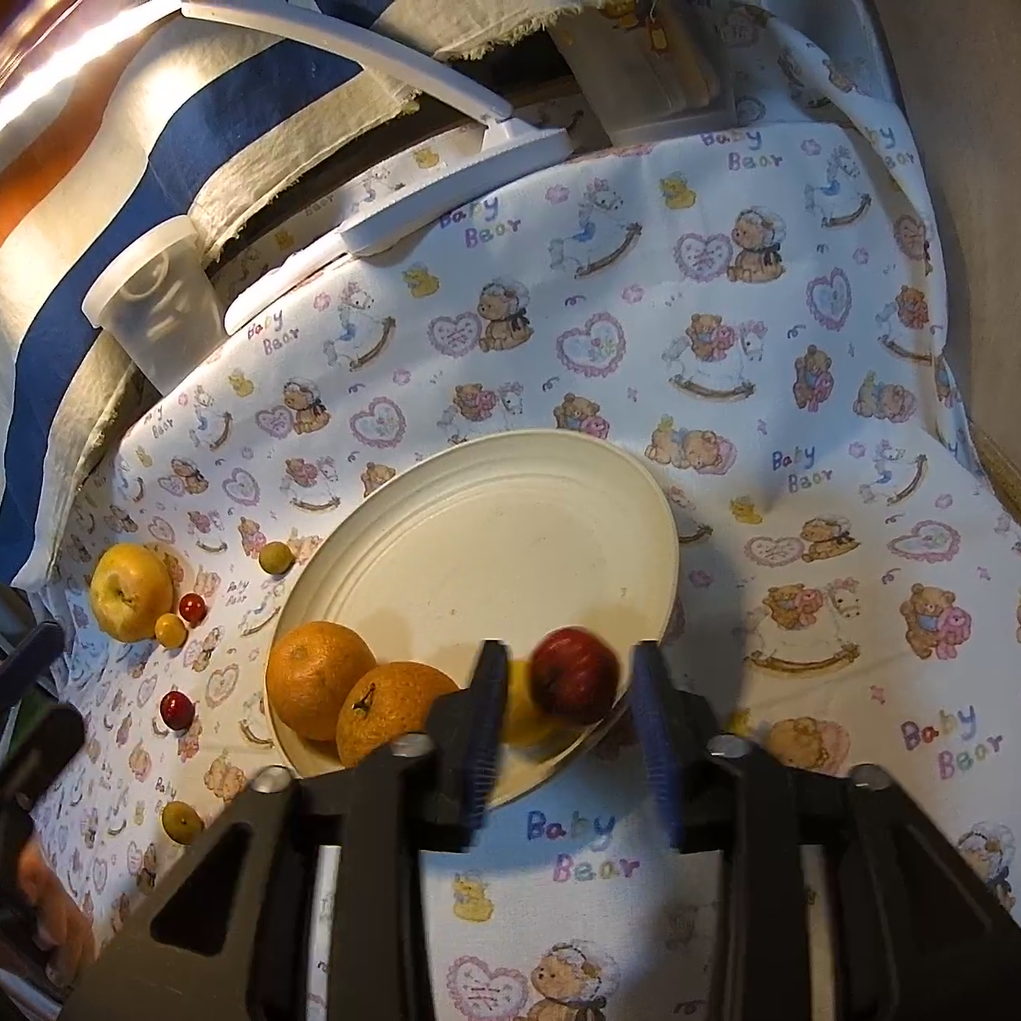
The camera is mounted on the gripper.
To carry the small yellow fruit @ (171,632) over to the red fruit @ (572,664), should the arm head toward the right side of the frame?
Yes
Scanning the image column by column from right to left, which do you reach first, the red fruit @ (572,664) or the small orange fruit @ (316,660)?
The red fruit
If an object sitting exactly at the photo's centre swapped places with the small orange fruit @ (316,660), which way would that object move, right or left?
Left
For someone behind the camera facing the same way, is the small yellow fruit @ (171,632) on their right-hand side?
No
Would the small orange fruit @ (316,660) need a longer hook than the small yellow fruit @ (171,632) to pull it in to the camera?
No
